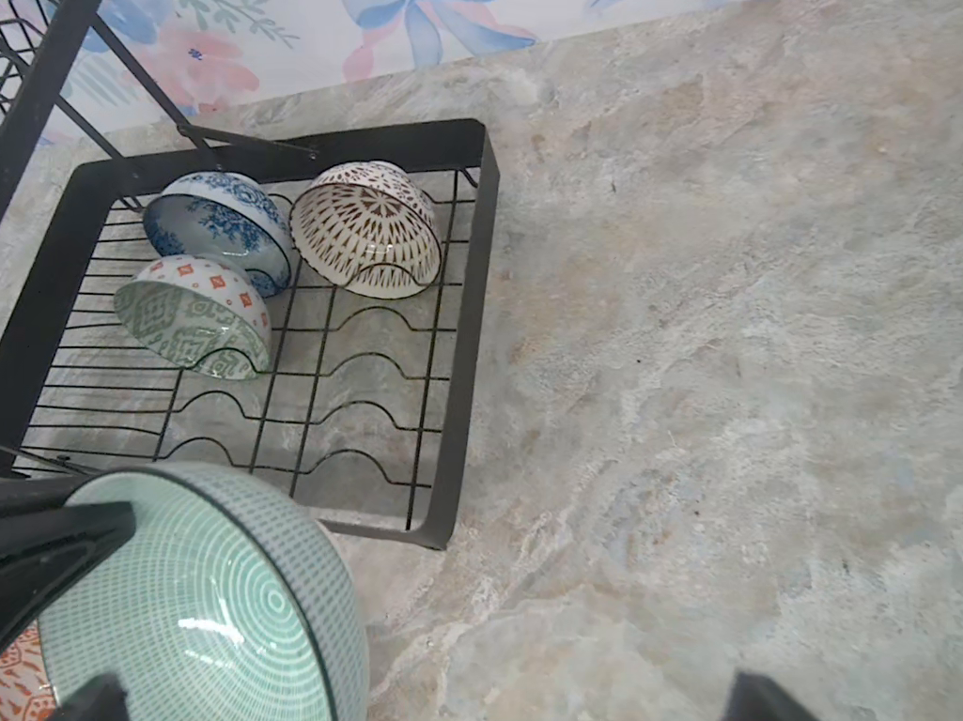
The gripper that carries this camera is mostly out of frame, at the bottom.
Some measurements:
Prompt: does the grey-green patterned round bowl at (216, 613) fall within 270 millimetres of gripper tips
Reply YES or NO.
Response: YES

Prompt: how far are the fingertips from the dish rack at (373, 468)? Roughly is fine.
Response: Approx. 366 millimetres

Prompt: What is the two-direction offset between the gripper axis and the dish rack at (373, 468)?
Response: Left 36 millimetres, down 190 millimetres

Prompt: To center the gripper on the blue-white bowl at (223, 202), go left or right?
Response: Left

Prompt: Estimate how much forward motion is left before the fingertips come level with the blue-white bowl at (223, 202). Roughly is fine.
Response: Approx. 383 millimetres

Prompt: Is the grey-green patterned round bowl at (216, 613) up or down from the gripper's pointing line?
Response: Down

